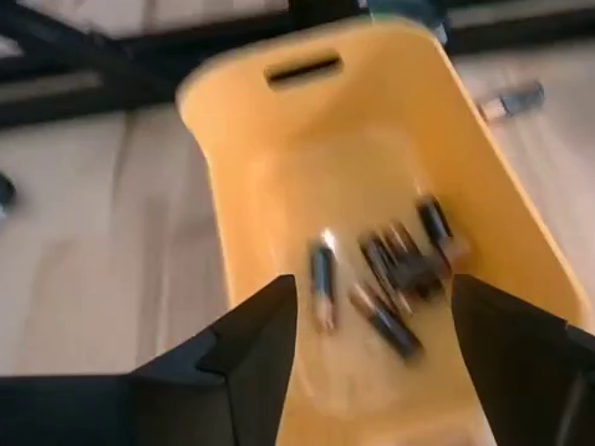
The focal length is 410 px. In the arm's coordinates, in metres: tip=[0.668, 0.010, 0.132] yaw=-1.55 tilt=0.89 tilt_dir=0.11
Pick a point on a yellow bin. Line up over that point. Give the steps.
Yellow bin: at (330, 116)
Spot straight below the gripper: (387, 373)
Offset right in the image ≈ -0.030 m
Offset up in the image ≈ 0.159 m
Image right, in the arm's axes = (cos(yaw), sin(yaw)) = (cos(-1.55), sin(-1.55)) = (0.021, -1.000)
Image up, in the arm's axes = (-sin(yaw), cos(yaw)) = (1.000, 0.021)
Move = offset right · image right + offset up · image up = -0.030 · (0.021, -1.000) + 0.159 · (1.000, 0.021) = (0.158, 0.033) m
Target = tip + move = (0.668, 0.010) + (0.158, 0.033) = (0.826, 0.043) m
Distance to move = √(0.158² + 0.033²) = 0.161 m
Lined up before moving (within 0.02 m)? 0.161 ≥ 0.02, so no
